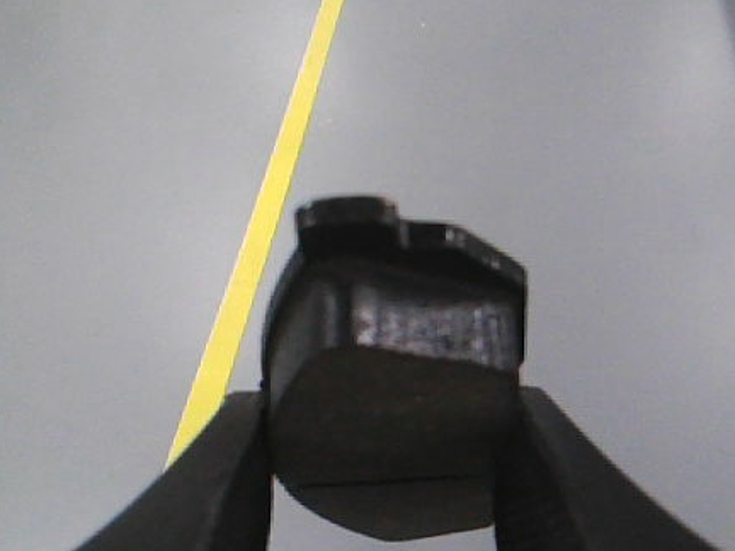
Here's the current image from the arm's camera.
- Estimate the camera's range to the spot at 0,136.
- Roughly 184.8 cm.
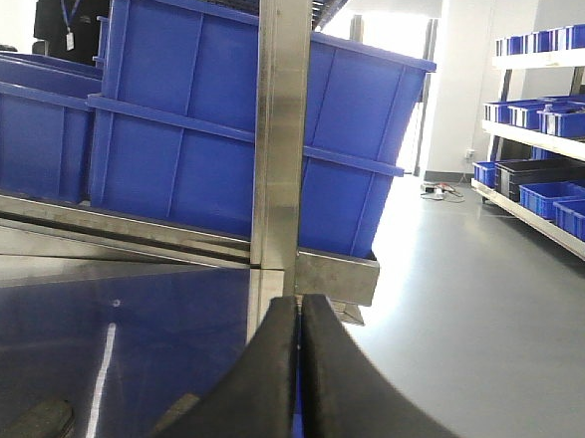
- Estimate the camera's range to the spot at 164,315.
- Roughly 56.1 cm.
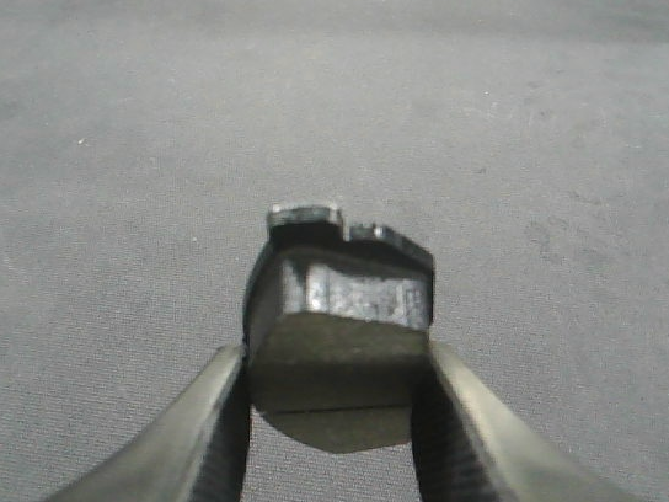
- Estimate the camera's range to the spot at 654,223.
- Roughly 47.5 cm.
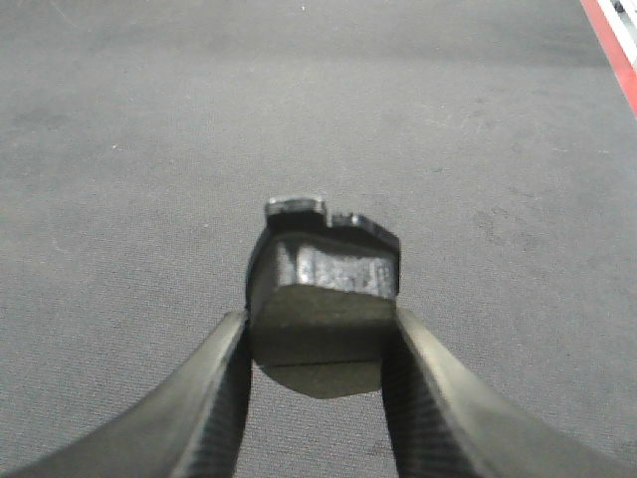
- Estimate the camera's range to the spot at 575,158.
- Roughly 52.9 cm.
